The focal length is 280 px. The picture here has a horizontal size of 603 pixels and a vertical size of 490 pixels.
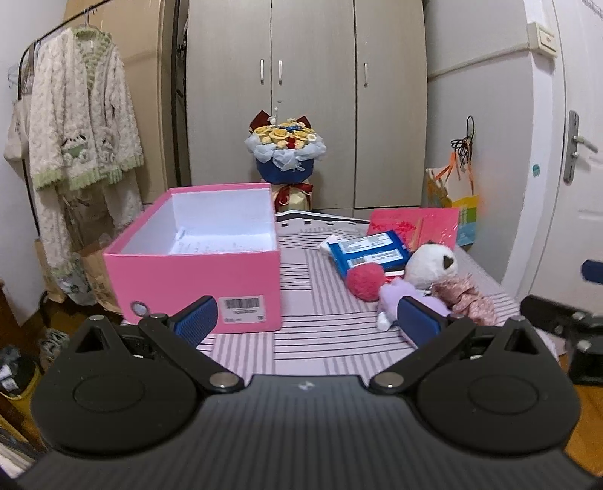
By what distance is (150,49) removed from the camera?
946 millimetres

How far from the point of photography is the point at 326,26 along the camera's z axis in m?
0.940

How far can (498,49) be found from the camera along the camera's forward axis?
58.7 centimetres

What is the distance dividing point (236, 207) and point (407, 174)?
37.36 inches

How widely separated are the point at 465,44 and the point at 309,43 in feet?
2.066

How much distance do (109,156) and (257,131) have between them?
0.641m

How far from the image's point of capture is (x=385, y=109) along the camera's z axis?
1.107 metres

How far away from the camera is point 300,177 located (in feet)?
3.107

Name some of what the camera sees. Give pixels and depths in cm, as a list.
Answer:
- open pink box (196,271): 27.4 cm

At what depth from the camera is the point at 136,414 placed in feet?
0.140

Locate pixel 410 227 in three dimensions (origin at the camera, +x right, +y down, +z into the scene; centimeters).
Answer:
(18.9, -1.0, 47.9)

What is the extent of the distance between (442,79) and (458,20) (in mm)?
302

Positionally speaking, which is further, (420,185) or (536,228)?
(420,185)

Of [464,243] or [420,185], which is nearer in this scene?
[464,243]

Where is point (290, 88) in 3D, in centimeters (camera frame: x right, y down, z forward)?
(-5.4, -58.1, 103.1)

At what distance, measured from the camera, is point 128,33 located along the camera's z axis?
883mm

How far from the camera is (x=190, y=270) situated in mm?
273

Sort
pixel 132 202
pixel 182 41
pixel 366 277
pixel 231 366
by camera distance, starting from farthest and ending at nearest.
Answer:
pixel 132 202
pixel 182 41
pixel 366 277
pixel 231 366
